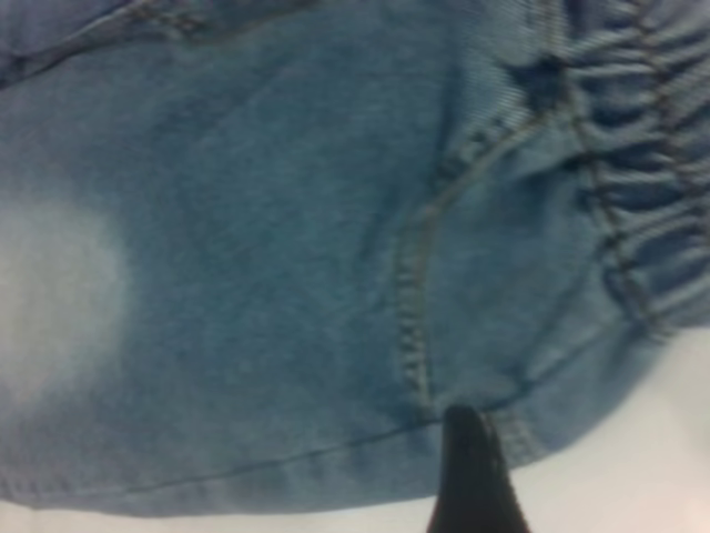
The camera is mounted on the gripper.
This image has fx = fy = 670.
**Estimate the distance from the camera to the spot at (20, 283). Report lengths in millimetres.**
360 mm

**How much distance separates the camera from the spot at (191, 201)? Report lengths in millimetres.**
287 mm

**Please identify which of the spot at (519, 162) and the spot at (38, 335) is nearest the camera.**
The spot at (519, 162)

